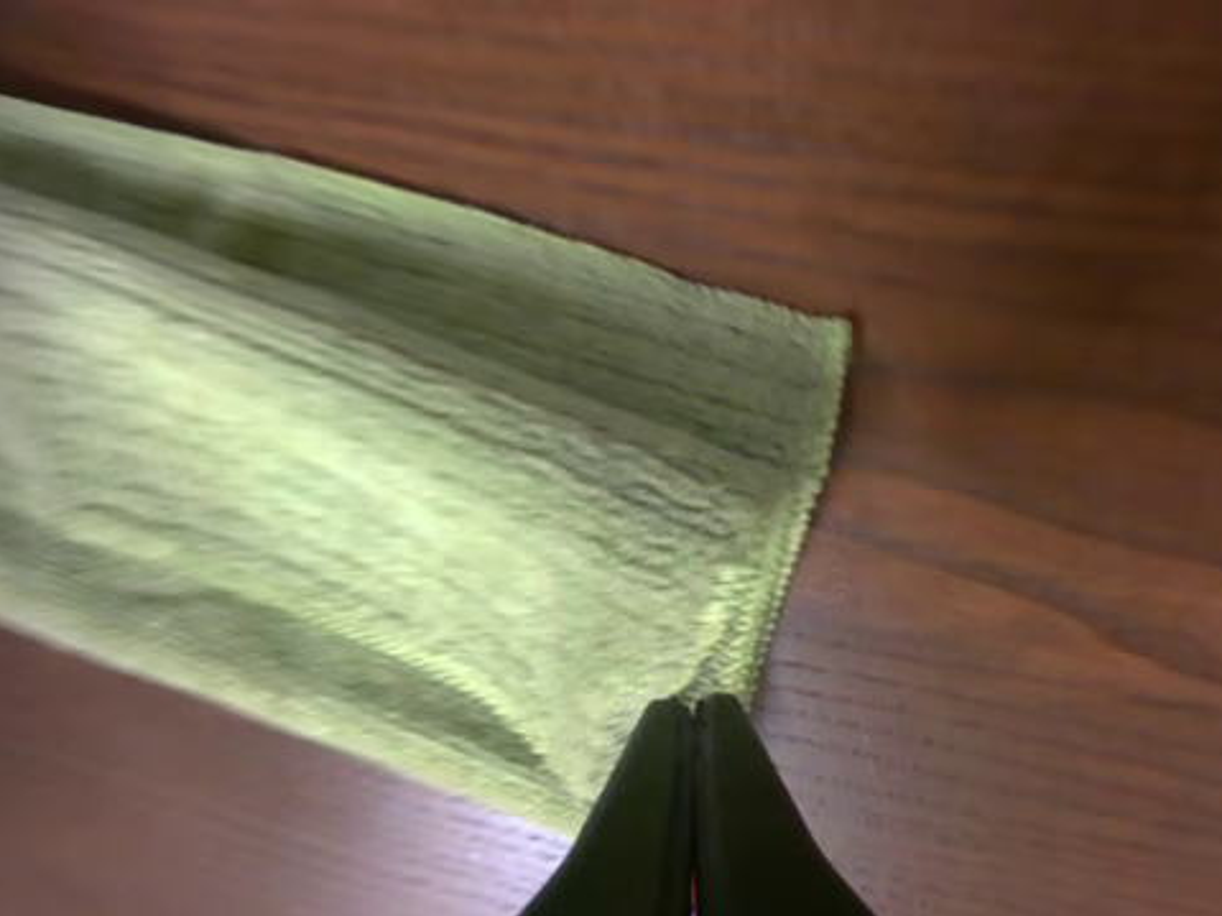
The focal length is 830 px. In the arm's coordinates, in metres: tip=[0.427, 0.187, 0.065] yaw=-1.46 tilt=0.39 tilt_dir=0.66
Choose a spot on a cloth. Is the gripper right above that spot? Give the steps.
Cloth: at (335, 447)
Going straight down, the gripper lands at: (760, 590)
Gap right in the picture ≈ -0.097 m
Gap up in the picture ≈ 0.027 m
Picture right, in the arm's axes = (cos(yaw), sin(yaw)) = (cos(-1.46), sin(-1.46)) = (0.111, -0.994)
Picture up, in the arm's axes = (-sin(yaw), cos(yaw)) = (0.994, 0.111)
Move = gap right · picture right + gap up · picture up = -0.097 · (0.111, -0.994) + 0.027 · (0.994, 0.111) = (0.016, 0.099) m
New position = tip + move = (0.427, 0.187) + (0.016, 0.099) = (0.443, 0.286) m
Length of the move = √(0.016² + 0.099²) = 0.100 m
Lined up (within 0.02 m)? 0.100 ≥ 0.02, so no
